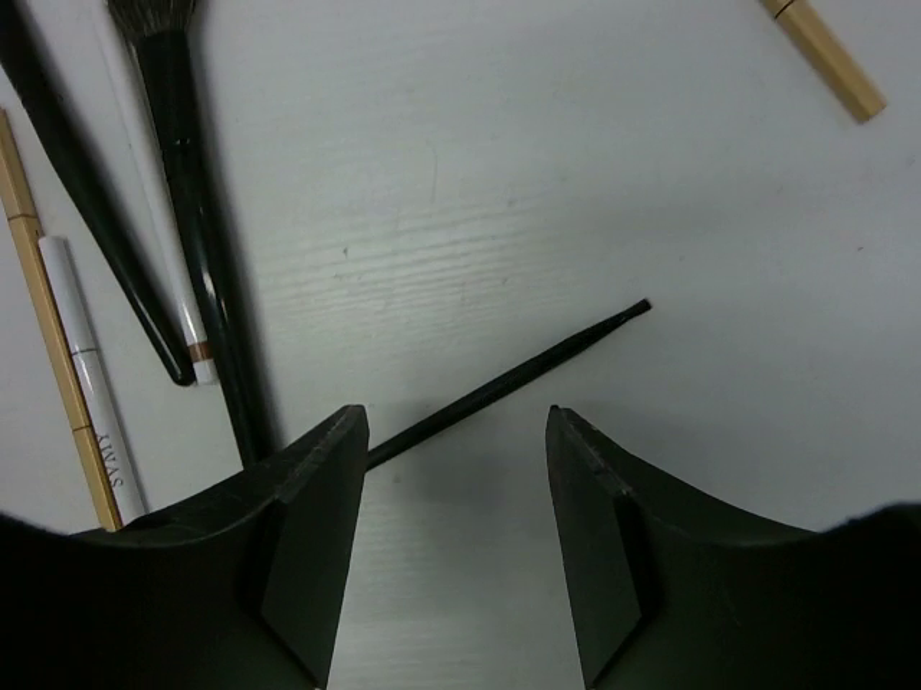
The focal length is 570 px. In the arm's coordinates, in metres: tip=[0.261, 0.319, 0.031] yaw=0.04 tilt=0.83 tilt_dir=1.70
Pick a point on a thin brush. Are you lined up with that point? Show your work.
Thin brush: pixel (577, 344)
Spot straight below the gripper: (465, 408)
Offset right in the picture ≈ 0.034 m
Offset up in the picture ≈ 0.020 m
Picture right, in the arm's axes = (cos(yaw), sin(yaw)) = (cos(0.04), sin(0.04)) = (0.999, 0.040)
Picture up, in the arm's axes = (-sin(yaw), cos(yaw)) = (-0.040, 0.999)
Move = offset right · picture right + offset up · picture up = 0.034 · (0.999, 0.040) + 0.020 · (-0.040, 0.999) = (0.033, 0.021) m
Goal = tip + move = (0.261, 0.319) + (0.033, 0.021) = (0.294, 0.340) m
Length of the move = √(0.033² + 0.021²) = 0.039 m
Lined up (within 0.02 m)? 0.039 ≥ 0.02, so no
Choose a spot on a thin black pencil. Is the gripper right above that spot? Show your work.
Thin black pencil: pixel (59, 137)
Spot straight below the gripper: (465, 408)
Offset right in the picture ≈ -0.129 m
Offset up in the picture ≈ 0.088 m
Picture right, in the arm's axes = (cos(yaw), sin(yaw)) = (cos(0.04), sin(0.04)) = (0.999, 0.040)
Picture up, in the arm's axes = (-sin(yaw), cos(yaw)) = (-0.040, 0.999)
Move = offset right · picture right + offset up · picture up = -0.129 · (0.999, 0.040) + 0.088 · (-0.040, 0.999) = (-0.132, 0.083) m
Goal = tip + move = (0.261, 0.319) + (-0.132, 0.083) = (0.129, 0.402) m
Length of the move = √((-0.132)² + 0.083²) = 0.156 m
Lined up (within 0.02 m)? 0.156 ≥ 0.02, so no
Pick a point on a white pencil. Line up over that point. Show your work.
White pencil: pixel (120, 61)
Spot straight below the gripper: (465, 408)
Offset right in the picture ≈ -0.112 m
Offset up in the picture ≈ 0.114 m
Picture right, in the arm's axes = (cos(yaw), sin(yaw)) = (cos(0.04), sin(0.04)) = (0.999, 0.040)
Picture up, in the arm's axes = (-sin(yaw), cos(yaw)) = (-0.040, 0.999)
Move = offset right · picture right + offset up · picture up = -0.112 · (0.999, 0.040) + 0.114 · (-0.040, 0.999) = (-0.116, 0.109) m
Goal = tip + move = (0.261, 0.319) + (-0.116, 0.109) = (0.145, 0.428) m
Length of the move = √((-0.116)² + 0.109²) = 0.159 m
Lined up before moving (within 0.02 m)? 0.159 ≥ 0.02, so no
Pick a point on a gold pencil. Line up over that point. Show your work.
Gold pencil: pixel (36, 279)
Spot straight below the gripper: (465, 408)
Offset right in the picture ≈ -0.142 m
Offset up in the picture ≈ 0.043 m
Picture right, in the arm's axes = (cos(yaw), sin(yaw)) = (cos(0.04), sin(0.04)) = (0.999, 0.040)
Picture up, in the arm's axes = (-sin(yaw), cos(yaw)) = (-0.040, 0.999)
Move = offset right · picture right + offset up · picture up = -0.142 · (0.999, 0.040) + 0.043 · (-0.040, 0.999) = (-0.144, 0.037) m
Goal = tip + move = (0.261, 0.319) + (-0.144, 0.037) = (0.117, 0.356) m
Length of the move = √((-0.144)² + 0.037²) = 0.149 m
Lined up before moving (within 0.02 m)? 0.149 ≥ 0.02, so no
